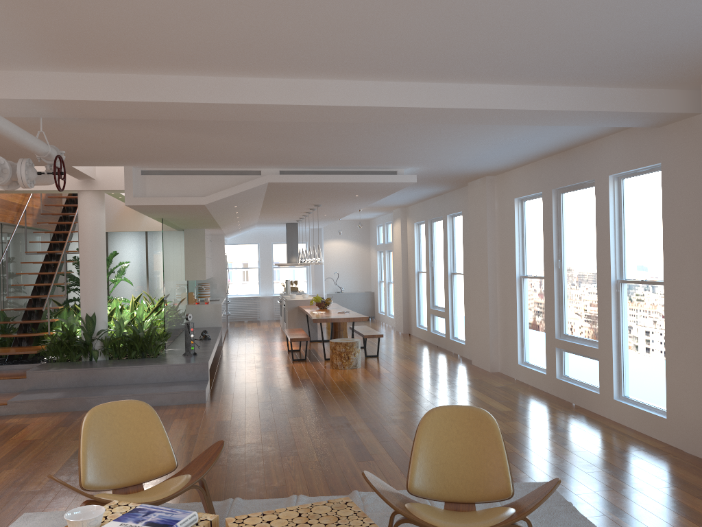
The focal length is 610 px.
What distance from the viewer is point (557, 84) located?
4317 millimetres

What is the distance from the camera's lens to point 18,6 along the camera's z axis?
2838 millimetres

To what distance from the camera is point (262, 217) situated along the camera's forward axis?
12.4 metres

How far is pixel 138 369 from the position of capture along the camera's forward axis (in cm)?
737

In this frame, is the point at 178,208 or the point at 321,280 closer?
the point at 178,208

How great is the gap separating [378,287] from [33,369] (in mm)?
9893

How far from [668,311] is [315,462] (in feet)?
10.3

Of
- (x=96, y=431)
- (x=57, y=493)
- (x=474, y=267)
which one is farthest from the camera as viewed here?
(x=474, y=267)

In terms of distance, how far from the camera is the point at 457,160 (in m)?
6.97

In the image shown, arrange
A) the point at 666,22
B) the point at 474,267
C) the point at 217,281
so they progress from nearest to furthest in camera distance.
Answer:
1. the point at 666,22
2. the point at 474,267
3. the point at 217,281

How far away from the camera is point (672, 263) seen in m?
4.93

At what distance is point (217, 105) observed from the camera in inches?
158

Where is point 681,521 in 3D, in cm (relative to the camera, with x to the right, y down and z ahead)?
(194, 152, 358)

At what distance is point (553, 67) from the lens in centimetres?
394

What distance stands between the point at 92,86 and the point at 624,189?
4.64 metres

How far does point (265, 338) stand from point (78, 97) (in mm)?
9321

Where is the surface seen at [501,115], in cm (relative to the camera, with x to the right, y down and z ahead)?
(111, -109, 450)

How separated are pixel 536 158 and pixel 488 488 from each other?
15.5 feet

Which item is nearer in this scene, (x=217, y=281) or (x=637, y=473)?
(x=637, y=473)

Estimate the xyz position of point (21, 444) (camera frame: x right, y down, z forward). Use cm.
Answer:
(-296, 163, 547)

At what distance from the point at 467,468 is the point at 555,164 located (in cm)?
443

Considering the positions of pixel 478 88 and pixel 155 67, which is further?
pixel 478 88

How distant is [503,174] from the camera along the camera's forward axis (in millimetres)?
8118
